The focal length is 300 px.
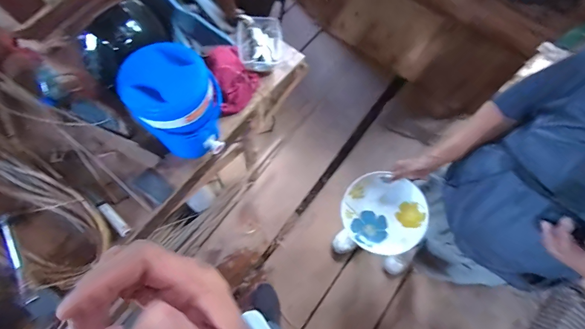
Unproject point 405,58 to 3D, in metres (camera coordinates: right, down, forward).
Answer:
(0.628, -0.593, 1.685)

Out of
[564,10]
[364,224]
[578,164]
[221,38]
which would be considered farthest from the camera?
[564,10]

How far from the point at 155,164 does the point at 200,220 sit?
54.8cm

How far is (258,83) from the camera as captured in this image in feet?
2.973

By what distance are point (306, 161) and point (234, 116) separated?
29.61 inches

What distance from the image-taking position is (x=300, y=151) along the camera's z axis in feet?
5.143

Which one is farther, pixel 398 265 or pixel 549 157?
pixel 398 265

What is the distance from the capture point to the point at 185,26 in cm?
79.8

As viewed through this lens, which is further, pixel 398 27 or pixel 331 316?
pixel 398 27

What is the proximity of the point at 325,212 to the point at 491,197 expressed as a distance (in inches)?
33.85

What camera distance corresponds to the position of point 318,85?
5.757 ft

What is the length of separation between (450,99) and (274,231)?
1141 millimetres

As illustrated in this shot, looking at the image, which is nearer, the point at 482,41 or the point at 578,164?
the point at 578,164

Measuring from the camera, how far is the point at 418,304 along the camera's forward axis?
1333mm

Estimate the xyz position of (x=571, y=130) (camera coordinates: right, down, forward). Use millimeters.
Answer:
(436, -53, 473)

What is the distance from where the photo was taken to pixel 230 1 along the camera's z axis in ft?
3.059

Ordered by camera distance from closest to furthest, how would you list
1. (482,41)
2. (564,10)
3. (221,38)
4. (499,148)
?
(499,148) → (221,38) → (564,10) → (482,41)

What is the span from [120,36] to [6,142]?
17.20 inches

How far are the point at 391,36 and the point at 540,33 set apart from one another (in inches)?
26.92

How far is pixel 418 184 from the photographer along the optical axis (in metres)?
0.840

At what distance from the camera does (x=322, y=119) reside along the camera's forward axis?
158.3 cm

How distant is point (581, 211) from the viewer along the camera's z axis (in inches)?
18.47

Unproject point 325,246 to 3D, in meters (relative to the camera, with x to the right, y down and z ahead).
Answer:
(0.149, 0.364, 1.347)
